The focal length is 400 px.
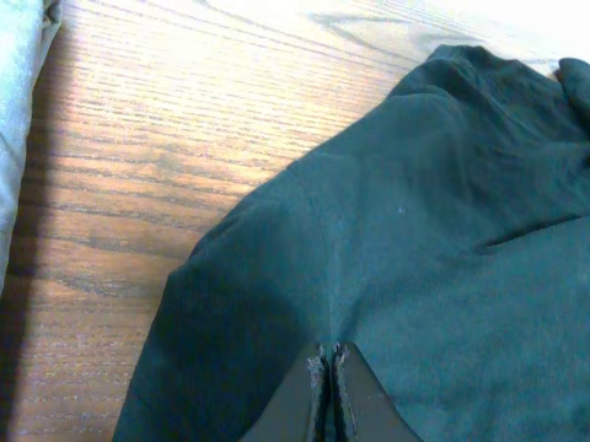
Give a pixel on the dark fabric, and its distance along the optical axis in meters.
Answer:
[491, 246], 0.222 meters

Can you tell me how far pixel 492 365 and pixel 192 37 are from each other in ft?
0.859

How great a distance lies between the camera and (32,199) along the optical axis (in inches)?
6.84

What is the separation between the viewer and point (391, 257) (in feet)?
0.649

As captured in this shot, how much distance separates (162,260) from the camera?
0.561 ft

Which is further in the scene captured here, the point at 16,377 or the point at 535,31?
the point at 535,31

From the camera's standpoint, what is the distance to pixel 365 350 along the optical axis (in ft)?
0.550

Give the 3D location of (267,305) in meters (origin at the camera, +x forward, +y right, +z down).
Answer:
(0.166, -0.011, 0.035)

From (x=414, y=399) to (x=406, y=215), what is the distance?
9.6 centimetres

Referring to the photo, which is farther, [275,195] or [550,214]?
[550,214]

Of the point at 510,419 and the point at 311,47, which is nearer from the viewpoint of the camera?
the point at 510,419

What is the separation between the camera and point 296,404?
6.4cm

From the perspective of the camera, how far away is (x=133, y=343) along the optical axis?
0.150 metres

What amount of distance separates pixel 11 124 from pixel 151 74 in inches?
4.04

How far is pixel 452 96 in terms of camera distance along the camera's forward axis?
11.63 inches

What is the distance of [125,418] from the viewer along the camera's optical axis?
0.450 feet

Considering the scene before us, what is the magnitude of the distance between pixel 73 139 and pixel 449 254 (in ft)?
0.641

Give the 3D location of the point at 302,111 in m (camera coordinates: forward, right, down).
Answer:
(0.252, 0.006, -0.069)
